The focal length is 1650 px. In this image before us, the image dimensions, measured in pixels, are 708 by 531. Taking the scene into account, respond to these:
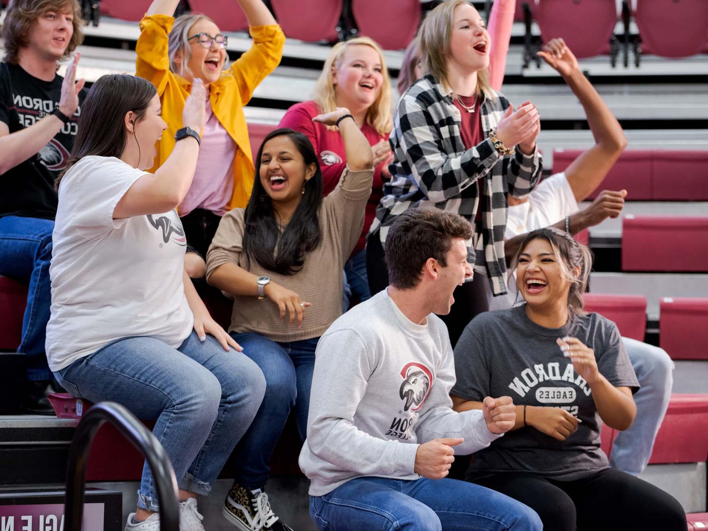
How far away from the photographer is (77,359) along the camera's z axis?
12.2ft

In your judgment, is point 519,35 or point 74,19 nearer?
point 74,19

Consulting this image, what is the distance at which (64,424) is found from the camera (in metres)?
4.10

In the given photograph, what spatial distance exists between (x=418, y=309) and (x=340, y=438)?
48 cm

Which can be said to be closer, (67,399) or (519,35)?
(67,399)

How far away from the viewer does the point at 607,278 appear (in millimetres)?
7317

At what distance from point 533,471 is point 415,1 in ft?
20.3

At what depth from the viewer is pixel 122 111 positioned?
3.86 metres

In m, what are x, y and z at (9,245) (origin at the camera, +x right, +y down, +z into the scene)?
(-0.94, -0.06, 4.51)

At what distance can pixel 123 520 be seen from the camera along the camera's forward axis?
3894mm

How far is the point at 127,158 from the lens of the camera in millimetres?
3879

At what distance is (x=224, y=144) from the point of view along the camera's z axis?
541 centimetres

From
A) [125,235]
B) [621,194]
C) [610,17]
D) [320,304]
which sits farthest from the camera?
[610,17]

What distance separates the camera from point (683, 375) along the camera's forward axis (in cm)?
645

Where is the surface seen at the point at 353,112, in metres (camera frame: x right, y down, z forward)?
(0.00, -0.54, 5.84)

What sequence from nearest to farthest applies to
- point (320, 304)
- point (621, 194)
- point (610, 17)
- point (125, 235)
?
point (125, 235) → point (320, 304) → point (621, 194) → point (610, 17)

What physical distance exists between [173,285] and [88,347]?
337mm

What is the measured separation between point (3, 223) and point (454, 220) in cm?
149

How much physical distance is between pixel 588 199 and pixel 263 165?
13.3 ft

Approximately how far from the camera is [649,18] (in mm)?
10086

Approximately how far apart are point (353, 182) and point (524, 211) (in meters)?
0.96

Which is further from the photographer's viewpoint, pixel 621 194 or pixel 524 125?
pixel 621 194

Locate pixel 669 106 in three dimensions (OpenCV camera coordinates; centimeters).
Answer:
(192, -97, 1008)
